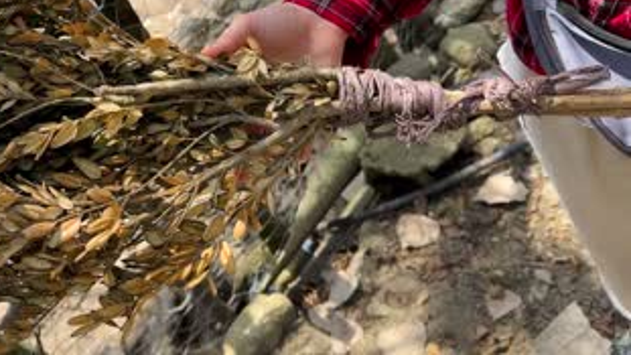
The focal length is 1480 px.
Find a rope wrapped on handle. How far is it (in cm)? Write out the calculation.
Position in the image: (435, 100)
Edges: (339, 104), (607, 78)
Size in the image = sqrt((607 - 339)^2 + (104 - 78)^2) = 269 px
True size ≈ 18.0 cm
Depth = focal length * true size / size in the image = 1480 * 18.0 / 269 = 99.0 cm
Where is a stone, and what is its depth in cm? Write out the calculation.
Position in the image: (410, 157)
Edges: (362, 167), (461, 145)
Size in the image = sqrt((461 - 362)^2 + (167 - 145)^2) = 101 px
True size ≈ 11.3 cm
Depth = focal length * true size / size in the image = 1480 * 11.3 / 101 = 165.6 cm
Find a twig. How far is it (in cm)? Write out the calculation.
Position in the image: (216, 84)
Edges: (96, 92), (335, 74)
Size in the image = sqrt((335 - 96)^2 + (92 - 74)^2) = 240 px
True size ≈ 15.6 cm
Depth = focal length * true size / size in the image = 1480 * 15.6 / 240 = 96.2 cm
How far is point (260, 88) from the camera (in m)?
0.980
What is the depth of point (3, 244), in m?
0.904
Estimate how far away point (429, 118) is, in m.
0.990
